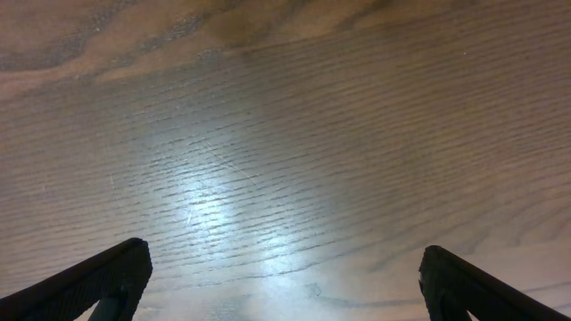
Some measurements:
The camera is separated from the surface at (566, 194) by 0.208 meters.
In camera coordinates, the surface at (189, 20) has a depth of 0.157 meters.
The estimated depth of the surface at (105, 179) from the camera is 0.191 meters.
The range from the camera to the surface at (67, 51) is 0.161 meters.
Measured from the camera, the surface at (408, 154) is 0.192 meters away.
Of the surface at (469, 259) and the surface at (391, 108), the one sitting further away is the surface at (469, 259).
